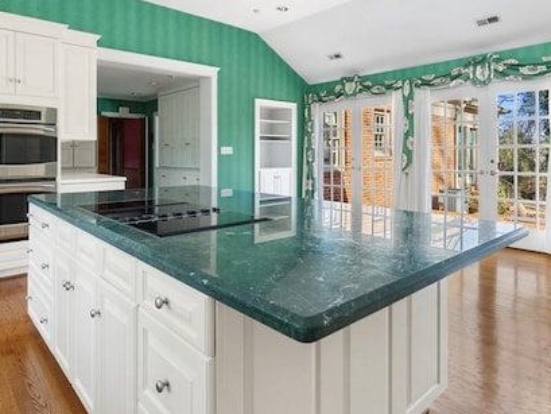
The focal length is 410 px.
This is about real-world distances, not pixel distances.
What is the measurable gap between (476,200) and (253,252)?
4.44 metres

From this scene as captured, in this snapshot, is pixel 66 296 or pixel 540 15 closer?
pixel 66 296

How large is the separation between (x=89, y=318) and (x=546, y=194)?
441cm

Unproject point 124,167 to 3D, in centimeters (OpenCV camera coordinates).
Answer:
(-291, -79, 845)

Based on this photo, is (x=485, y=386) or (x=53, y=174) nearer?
(x=485, y=386)

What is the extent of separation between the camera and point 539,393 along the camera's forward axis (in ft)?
5.98

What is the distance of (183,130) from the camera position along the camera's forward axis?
6262 mm

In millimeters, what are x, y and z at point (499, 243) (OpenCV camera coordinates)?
(705, 114, 1247)

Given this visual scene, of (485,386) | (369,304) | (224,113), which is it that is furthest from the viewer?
(224,113)

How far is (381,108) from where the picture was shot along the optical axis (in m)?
5.85

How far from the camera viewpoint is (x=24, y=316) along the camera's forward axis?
303 centimetres

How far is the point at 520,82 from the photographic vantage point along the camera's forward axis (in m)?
4.27

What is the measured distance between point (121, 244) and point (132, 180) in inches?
291

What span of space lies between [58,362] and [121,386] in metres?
0.95

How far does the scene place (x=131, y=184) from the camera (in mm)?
8488

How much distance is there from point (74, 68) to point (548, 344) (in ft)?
14.5

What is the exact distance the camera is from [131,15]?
467 cm

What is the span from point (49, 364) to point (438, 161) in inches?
179

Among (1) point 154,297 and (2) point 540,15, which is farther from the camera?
(2) point 540,15

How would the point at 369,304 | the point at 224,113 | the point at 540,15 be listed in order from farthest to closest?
1. the point at 224,113
2. the point at 540,15
3. the point at 369,304

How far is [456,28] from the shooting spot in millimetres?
4315

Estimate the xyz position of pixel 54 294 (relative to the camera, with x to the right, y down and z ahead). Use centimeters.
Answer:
(-105, 41, 216)

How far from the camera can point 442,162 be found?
511cm
